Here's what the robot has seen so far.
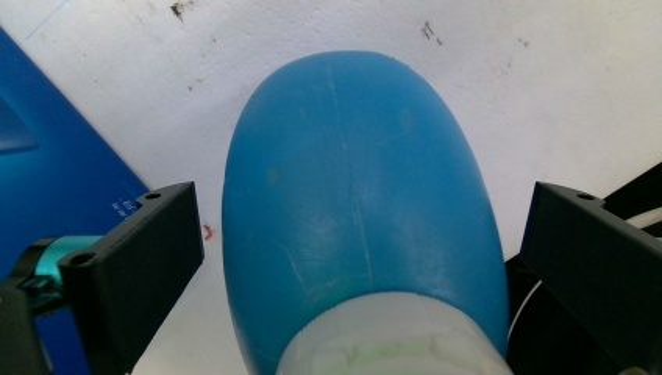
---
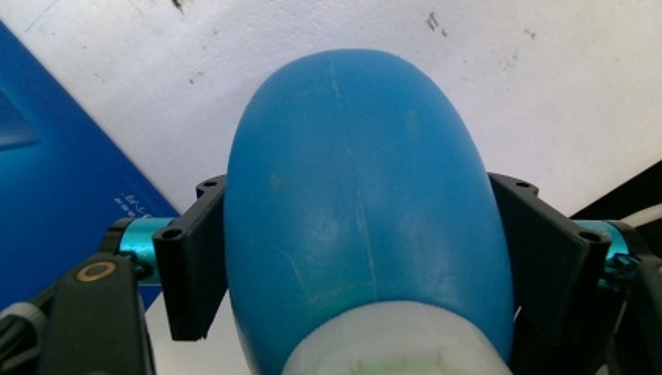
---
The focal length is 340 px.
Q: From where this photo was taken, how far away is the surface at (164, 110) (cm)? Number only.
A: 20.3
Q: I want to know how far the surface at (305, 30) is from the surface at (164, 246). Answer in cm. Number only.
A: 16.0
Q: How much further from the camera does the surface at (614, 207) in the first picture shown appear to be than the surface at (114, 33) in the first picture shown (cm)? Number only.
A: 4.3
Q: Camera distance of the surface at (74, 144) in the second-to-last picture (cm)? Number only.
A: 18.1
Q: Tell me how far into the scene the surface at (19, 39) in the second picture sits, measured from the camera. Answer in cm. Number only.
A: 18.9
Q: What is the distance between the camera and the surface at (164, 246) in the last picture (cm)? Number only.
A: 7.1
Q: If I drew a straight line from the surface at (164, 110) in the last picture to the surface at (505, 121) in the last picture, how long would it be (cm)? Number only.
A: 20.9
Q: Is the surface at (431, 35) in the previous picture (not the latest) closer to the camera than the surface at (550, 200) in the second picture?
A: yes
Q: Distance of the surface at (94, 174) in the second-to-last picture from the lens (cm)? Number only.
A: 18.3
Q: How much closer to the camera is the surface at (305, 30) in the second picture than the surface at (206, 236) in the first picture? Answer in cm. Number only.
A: 3.3
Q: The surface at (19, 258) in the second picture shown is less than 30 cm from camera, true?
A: yes
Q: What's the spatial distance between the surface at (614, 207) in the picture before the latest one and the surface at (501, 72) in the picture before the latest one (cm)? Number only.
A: 12.8
